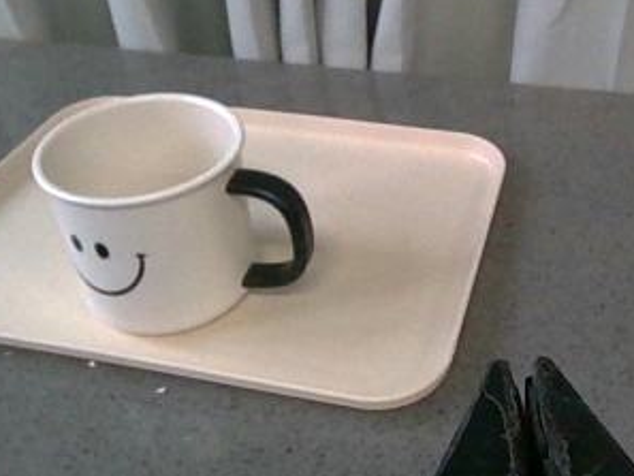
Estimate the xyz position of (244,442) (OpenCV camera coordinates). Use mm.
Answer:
(-30, 88, 380)

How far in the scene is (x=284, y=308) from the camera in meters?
0.445

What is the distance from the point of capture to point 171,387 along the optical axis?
0.413m

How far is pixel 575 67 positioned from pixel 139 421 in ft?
1.247

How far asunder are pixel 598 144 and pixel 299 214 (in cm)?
24.6

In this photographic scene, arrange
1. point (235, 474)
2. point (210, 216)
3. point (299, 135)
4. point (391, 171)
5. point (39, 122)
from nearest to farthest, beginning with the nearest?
point (235, 474), point (210, 216), point (391, 171), point (299, 135), point (39, 122)

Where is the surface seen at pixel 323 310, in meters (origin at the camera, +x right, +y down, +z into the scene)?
(0.004, 0.037, 0.441)

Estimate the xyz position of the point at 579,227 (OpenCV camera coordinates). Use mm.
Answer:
(151, -6, 475)

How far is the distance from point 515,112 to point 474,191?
0.342ft

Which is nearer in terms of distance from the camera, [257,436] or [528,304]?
[257,436]

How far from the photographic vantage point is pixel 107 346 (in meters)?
0.436

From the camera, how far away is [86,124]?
44.7 centimetres

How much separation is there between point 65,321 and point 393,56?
313 millimetres

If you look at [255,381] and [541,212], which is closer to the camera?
[255,381]

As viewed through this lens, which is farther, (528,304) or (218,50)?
(218,50)

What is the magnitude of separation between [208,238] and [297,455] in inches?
4.17

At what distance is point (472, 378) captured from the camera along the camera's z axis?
1.289 ft

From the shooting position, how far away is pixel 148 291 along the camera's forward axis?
0.410 m

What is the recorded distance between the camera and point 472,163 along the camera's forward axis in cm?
53.7

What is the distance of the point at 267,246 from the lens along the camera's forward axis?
0.487 metres

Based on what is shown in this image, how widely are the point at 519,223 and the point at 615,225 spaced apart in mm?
56

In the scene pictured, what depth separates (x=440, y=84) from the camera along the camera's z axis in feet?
2.063

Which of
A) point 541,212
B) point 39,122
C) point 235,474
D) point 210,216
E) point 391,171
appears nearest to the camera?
point 235,474
